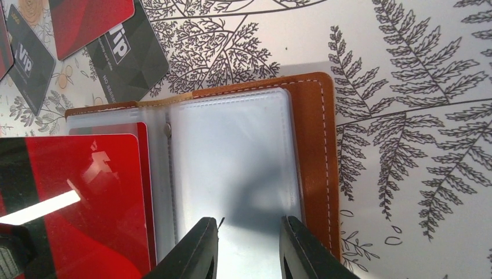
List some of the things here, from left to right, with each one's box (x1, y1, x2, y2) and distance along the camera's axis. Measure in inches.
- red card: [0, 134, 151, 278], 4.2 in
- dark gray VIP card: [6, 5, 55, 116], 7.8 in
- red card: [49, 0, 135, 60], 6.5 in
- brown leather card holder: [66, 72, 341, 260], 3.5 in
- red card: [69, 122, 157, 267], 4.8 in
- dark gray VIP card: [86, 1, 169, 103], 5.6 in

